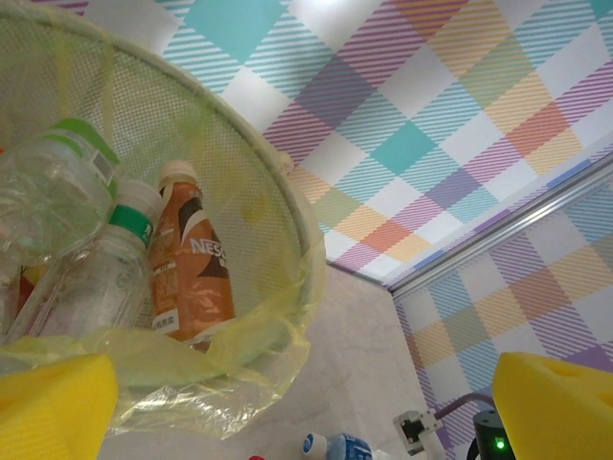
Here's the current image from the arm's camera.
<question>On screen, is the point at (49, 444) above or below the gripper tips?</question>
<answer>below</answer>
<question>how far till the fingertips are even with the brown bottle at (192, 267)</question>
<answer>about 15.5 cm</answer>
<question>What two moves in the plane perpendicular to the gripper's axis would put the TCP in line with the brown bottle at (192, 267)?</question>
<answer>left: 7.6 cm, down: 6.5 cm</answer>
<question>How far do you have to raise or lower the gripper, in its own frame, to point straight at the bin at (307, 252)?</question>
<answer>down: 6.8 cm</answer>
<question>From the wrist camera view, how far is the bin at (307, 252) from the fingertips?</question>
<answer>about 19.6 cm</answer>
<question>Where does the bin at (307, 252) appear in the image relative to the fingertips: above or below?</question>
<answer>above</answer>
